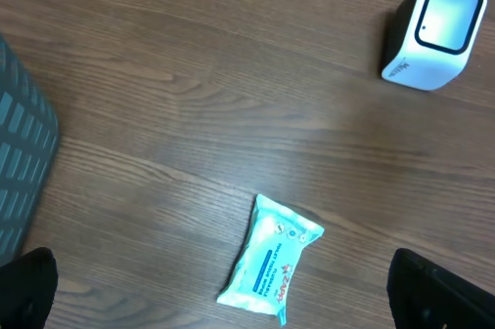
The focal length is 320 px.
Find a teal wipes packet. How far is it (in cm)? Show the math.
Location: (282, 231)
Edge pixels: (253, 310), (291, 210)
Apparent size = sqrt((291 - 253)**2 + (310 - 210)**2) = 107 px
Physical size ~ 12.3 cm
Depth = focal length * physical size / apparent size = 320 * 12.3 / 107 = 36.8 cm
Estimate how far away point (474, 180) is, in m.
0.439
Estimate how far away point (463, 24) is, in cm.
40.2
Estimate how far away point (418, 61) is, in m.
0.408
